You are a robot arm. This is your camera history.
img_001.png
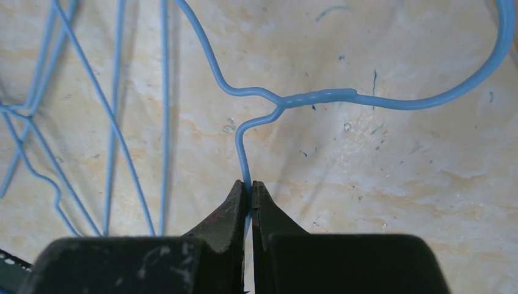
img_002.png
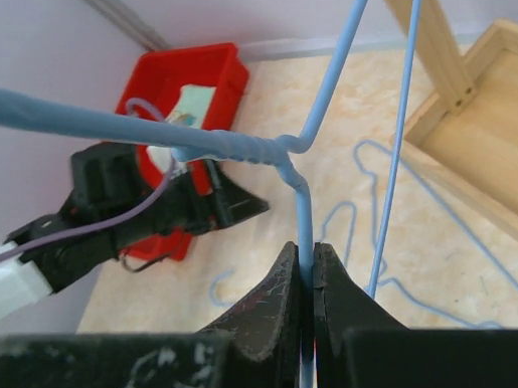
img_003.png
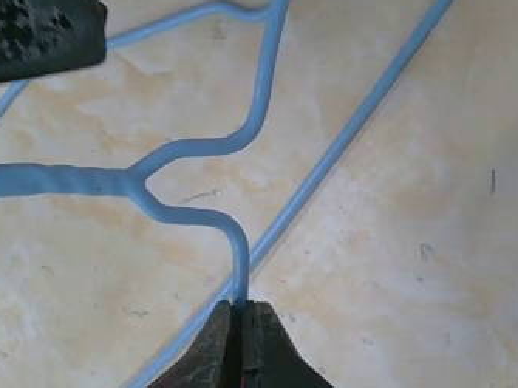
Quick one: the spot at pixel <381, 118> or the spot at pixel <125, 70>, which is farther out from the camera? The spot at pixel <125, 70>.
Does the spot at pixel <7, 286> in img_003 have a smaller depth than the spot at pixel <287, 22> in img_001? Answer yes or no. No.
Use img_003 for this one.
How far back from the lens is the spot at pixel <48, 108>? About 27.1 cm.
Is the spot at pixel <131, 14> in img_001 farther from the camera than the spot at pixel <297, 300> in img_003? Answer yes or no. No.
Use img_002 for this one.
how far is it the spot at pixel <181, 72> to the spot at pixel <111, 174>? About 53.9 cm.
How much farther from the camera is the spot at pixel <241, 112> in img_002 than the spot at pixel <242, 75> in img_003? 64.4 cm.
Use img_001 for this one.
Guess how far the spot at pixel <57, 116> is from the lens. About 22.5 cm.
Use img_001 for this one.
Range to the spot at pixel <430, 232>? About 19.5 cm.
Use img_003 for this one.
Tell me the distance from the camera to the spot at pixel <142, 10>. About 24.8 cm.
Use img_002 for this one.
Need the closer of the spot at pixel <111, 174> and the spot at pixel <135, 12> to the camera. The spot at pixel <111, 174>.
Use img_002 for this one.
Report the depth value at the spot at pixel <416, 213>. About 58.9 cm.
